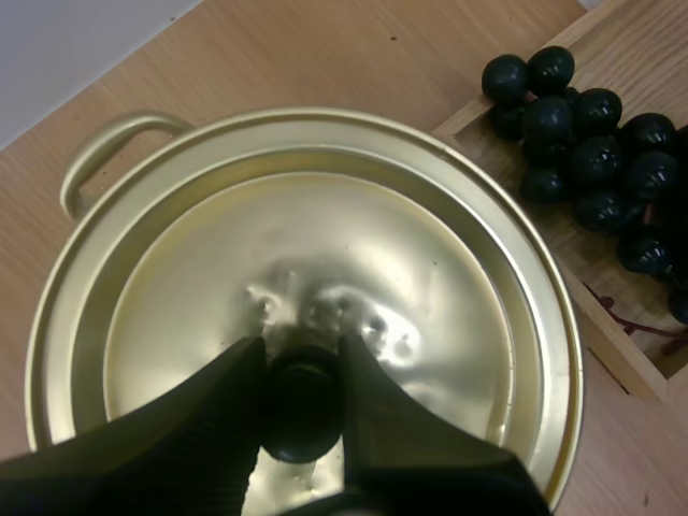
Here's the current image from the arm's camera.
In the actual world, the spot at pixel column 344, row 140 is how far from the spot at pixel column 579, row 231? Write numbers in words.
fourteen centimetres
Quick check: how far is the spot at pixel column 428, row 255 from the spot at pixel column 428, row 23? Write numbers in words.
sixteen centimetres
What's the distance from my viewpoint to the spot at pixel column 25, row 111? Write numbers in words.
twenty-three centimetres
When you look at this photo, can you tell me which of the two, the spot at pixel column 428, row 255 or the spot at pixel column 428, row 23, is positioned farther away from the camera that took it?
the spot at pixel column 428, row 23
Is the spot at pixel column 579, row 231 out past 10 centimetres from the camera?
yes
